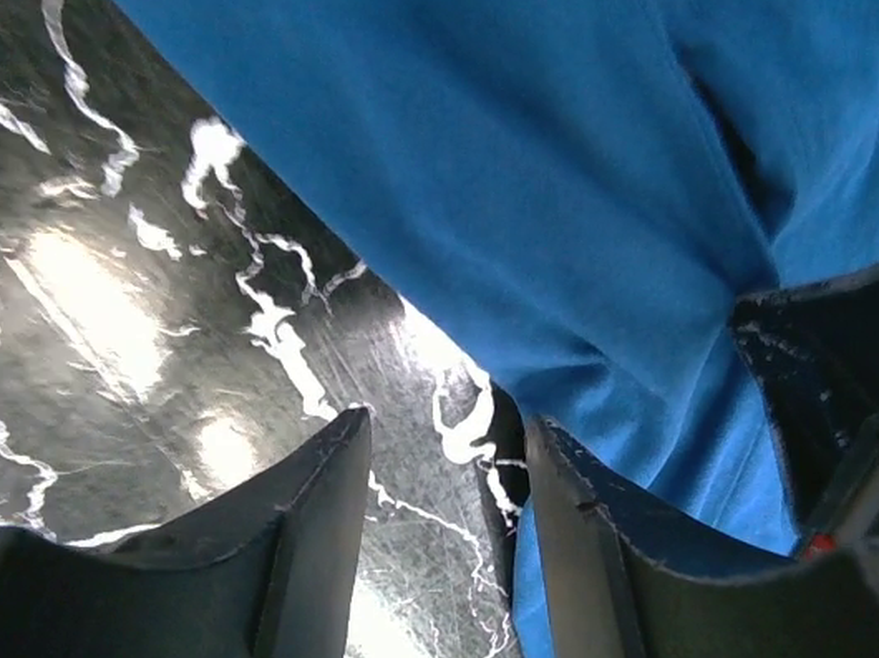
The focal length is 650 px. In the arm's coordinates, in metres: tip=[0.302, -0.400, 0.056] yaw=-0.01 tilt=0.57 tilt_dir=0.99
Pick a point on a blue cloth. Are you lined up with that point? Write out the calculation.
Blue cloth: pixel (514, 120)
Going straight down, the gripper lands at: (401, 359)
Offset right in the image ≈ 0.025 m
Offset up in the image ≈ 0.066 m
Image right, in the arm's axes = (cos(yaw), sin(yaw)) = (cos(-0.01), sin(-0.01)) = (1.000, -0.010)
Image up, in the arm's axes = (-sin(yaw), cos(yaw)) = (0.010, 1.000)
Move = offset right * image right + offset up * image up = 0.025 * (1.000, -0.010) + 0.066 * (0.010, 1.000) = (0.026, 0.066) m
New position = tip + move = (0.302, -0.400) + (0.026, 0.066) = (0.328, -0.334) m
Distance to move = sqrt(0.026^2 + 0.066^2) = 0.071 m
Lined up (within 0.02 m)? 0.071 >= 0.02, so no
